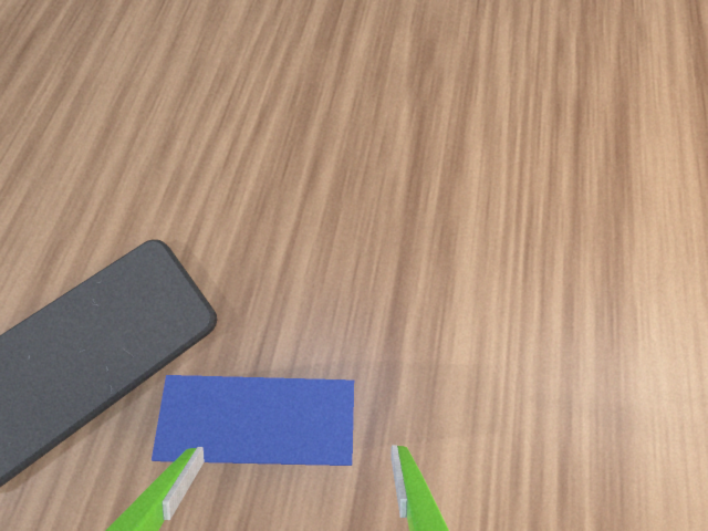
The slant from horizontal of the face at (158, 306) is 0°.
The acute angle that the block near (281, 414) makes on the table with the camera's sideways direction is 1°.
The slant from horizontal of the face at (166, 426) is 0°.
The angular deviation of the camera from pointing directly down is 19°.
